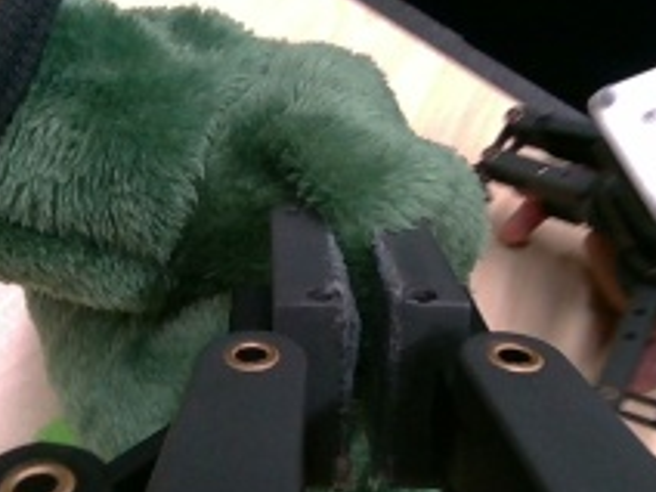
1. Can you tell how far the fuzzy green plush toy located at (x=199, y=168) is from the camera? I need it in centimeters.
Roughly 10.5 centimeters.
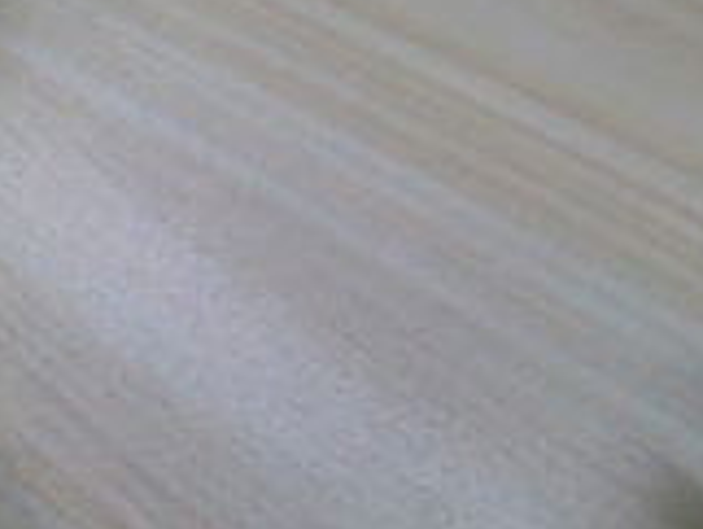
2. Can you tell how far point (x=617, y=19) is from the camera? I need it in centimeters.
Roughly 14.3 centimeters.
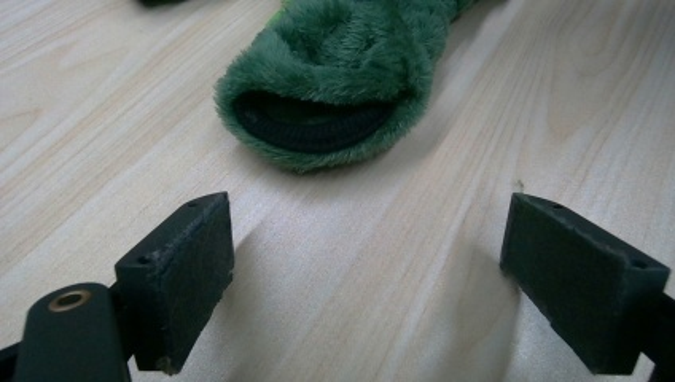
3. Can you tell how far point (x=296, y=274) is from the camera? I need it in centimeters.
Roughly 10.2 centimeters.
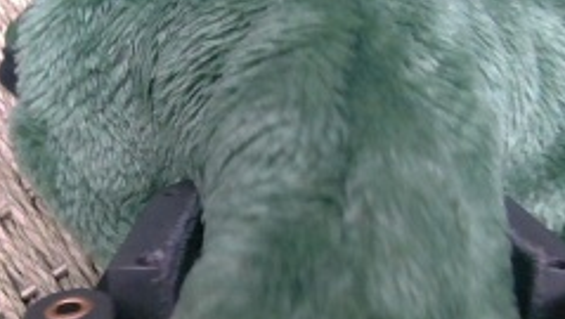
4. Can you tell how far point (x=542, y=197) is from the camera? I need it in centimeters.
Roughly 9.6 centimeters.
